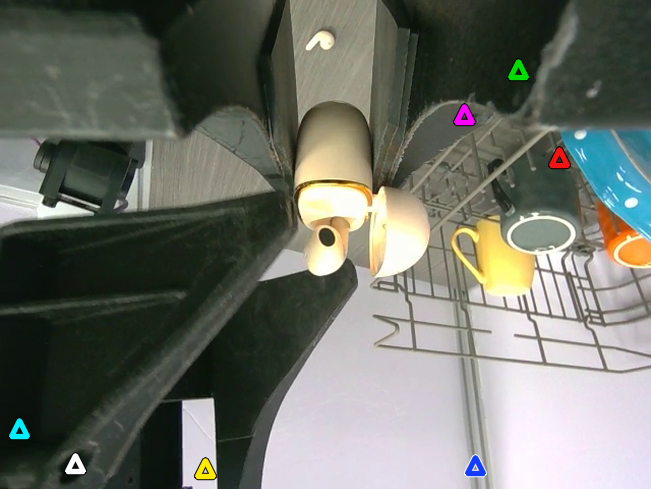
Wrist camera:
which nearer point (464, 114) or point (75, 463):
point (464, 114)
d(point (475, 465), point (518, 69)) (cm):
93.9
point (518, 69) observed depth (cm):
3.6
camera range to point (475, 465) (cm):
79.9
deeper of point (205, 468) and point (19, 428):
point (205, 468)
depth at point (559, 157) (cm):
46.7
